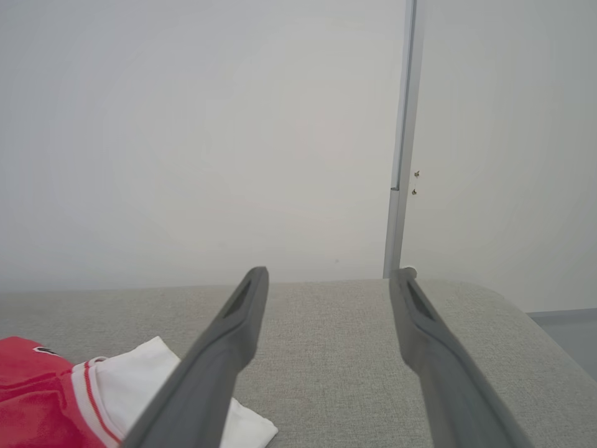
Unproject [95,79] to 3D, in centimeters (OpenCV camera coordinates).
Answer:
(-31.4, -22.3, 49.7)

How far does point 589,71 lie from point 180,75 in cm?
80.1

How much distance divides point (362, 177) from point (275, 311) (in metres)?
0.310

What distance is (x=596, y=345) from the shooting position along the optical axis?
0.888 m

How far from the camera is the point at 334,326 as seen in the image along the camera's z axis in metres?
0.364

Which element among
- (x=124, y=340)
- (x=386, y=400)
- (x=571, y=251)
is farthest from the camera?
(x=571, y=251)

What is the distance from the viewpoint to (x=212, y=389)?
7.5cm

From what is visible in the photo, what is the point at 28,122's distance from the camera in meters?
0.510

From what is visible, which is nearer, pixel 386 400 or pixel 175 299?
pixel 386 400

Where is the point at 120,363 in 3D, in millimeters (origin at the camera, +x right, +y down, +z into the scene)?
(-135, 107, 246)

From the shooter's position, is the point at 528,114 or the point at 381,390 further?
the point at 528,114

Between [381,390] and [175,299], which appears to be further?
[175,299]

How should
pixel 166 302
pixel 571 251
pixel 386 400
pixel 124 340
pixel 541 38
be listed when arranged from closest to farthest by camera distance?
pixel 386 400, pixel 124 340, pixel 166 302, pixel 541 38, pixel 571 251

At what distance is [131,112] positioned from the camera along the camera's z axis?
51.8cm

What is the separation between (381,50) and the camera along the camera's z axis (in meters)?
0.508

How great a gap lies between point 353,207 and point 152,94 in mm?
393

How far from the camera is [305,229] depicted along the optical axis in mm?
609

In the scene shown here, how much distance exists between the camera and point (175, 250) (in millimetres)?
603

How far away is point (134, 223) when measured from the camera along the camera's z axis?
22.83 inches

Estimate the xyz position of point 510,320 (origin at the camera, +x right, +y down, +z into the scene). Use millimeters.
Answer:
(281, 128, 384)

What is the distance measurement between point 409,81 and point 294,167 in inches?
10.11

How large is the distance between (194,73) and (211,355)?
524mm

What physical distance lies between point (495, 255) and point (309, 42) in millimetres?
637
